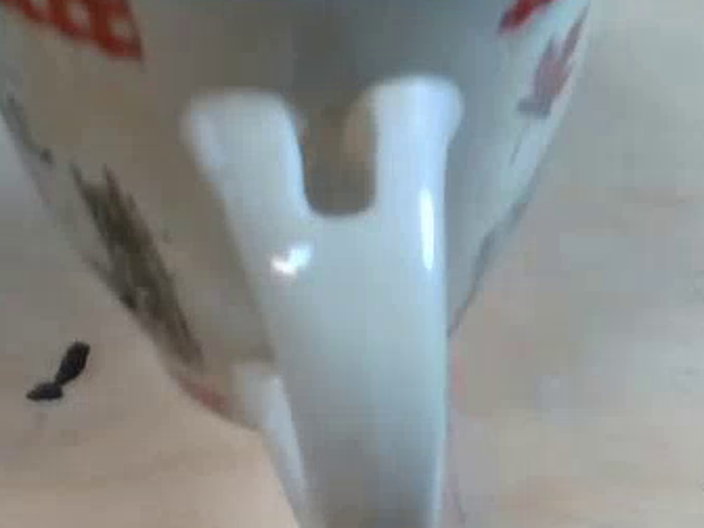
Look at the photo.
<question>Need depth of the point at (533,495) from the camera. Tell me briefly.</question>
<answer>The distance between the lens and the point at (533,495) is 20.1 cm.</answer>
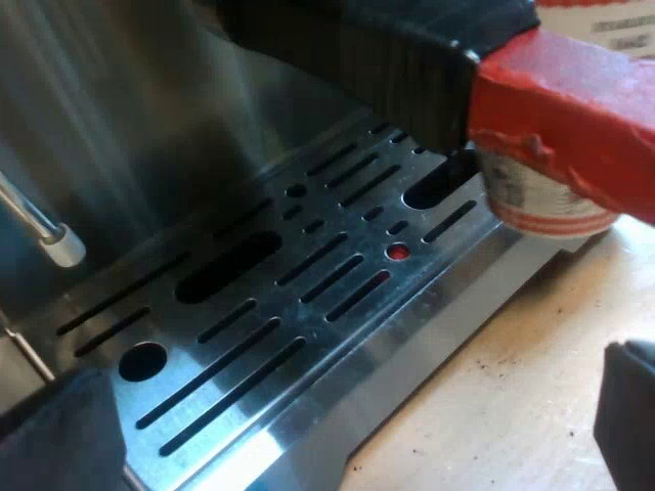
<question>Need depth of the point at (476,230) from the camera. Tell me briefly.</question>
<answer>The distance between the lens and the point at (476,230) is 27.6 cm.</answer>
